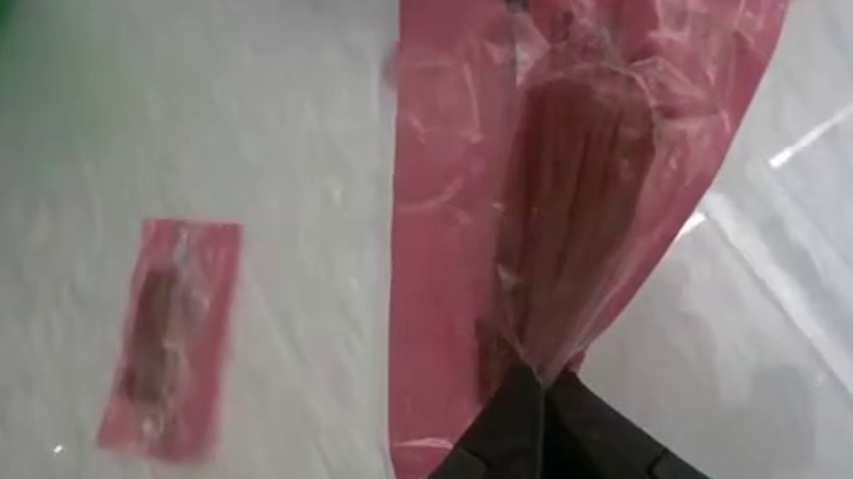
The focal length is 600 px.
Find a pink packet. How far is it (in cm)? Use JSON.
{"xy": [162, 407], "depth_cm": 28.2}
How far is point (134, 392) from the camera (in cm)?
28.8
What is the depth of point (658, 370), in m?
0.22
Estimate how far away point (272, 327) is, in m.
0.27
